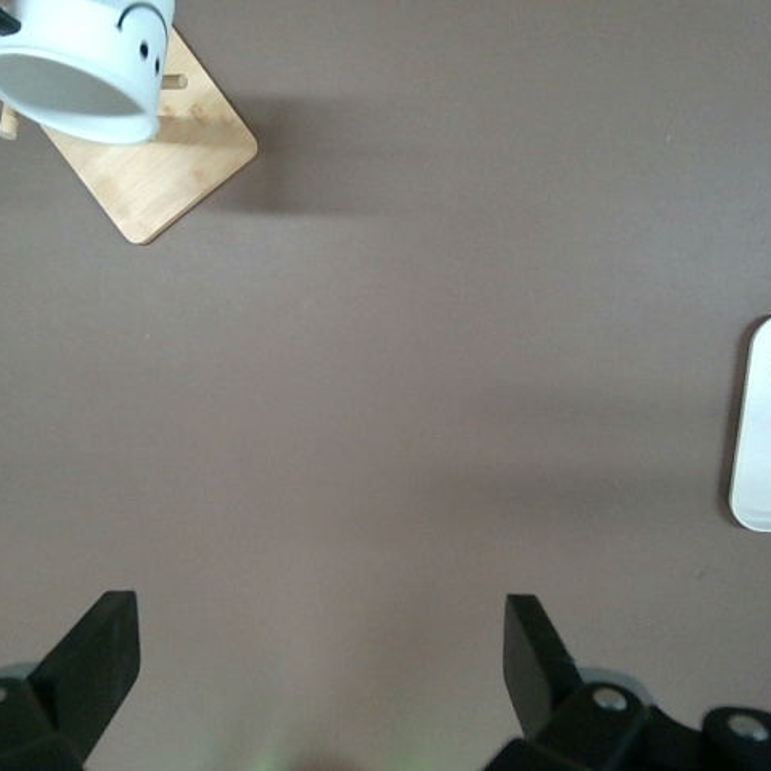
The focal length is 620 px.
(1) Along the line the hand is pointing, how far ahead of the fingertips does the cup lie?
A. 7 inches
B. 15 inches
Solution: A.
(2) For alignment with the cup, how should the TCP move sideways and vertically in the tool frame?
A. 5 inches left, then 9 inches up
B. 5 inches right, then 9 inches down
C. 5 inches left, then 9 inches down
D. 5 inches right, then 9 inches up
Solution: A.
